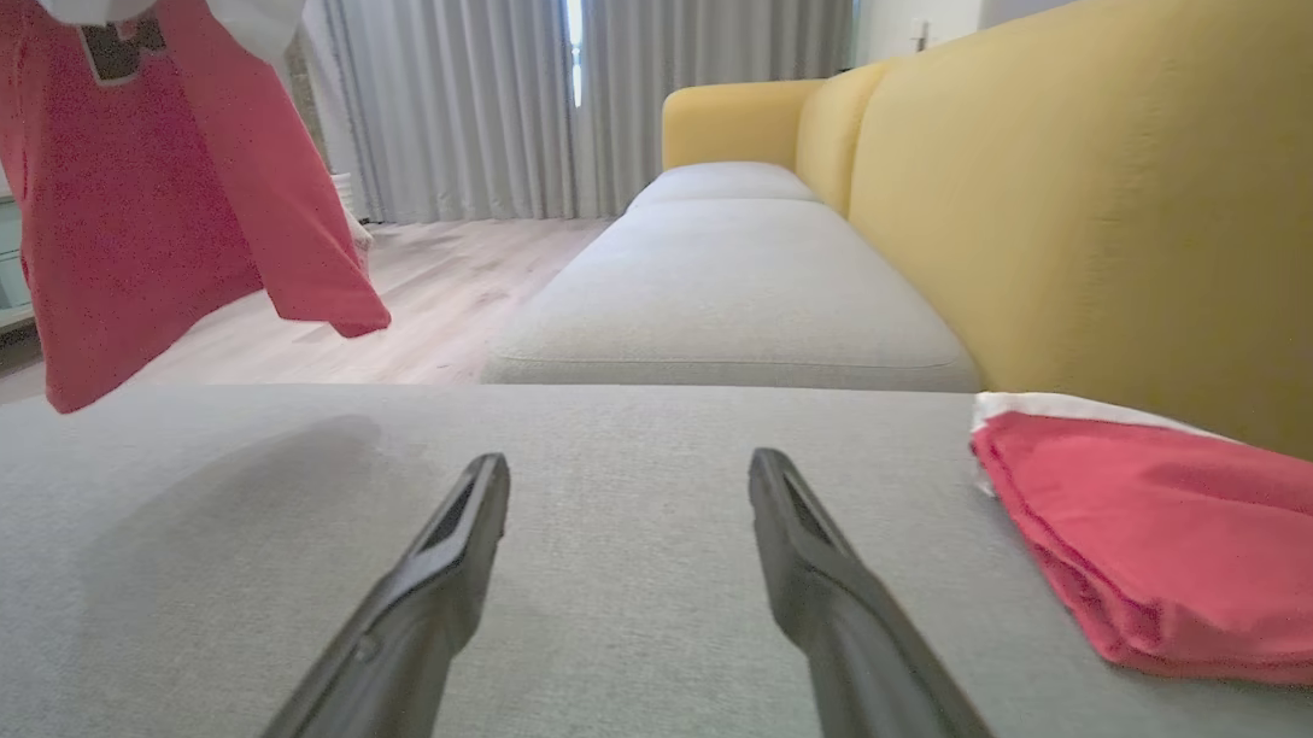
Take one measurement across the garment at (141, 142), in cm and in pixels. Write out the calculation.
Real size: about 13.4 cm
Endpoints: (8, 177), (291, 103)
Apparent size = sqrt((291 - 8)^2 + (177 - 103)^2) = 293 px
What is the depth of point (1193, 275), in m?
0.47
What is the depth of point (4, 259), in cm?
165.7
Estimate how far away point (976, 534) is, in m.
0.29
